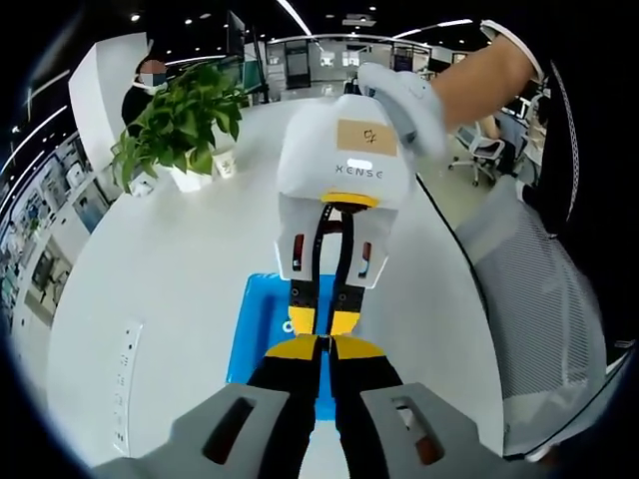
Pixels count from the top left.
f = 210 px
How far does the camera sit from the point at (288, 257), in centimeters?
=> Roughly 15.1 cm
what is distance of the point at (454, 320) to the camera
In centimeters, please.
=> Roughly 24.6 cm
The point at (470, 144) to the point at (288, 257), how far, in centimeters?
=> Roughly 225.7 cm
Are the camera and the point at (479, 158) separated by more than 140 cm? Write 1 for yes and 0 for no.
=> 1
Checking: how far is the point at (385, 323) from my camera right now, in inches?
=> Roughly 10.2 in
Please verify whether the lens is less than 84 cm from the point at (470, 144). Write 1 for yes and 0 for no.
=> 0
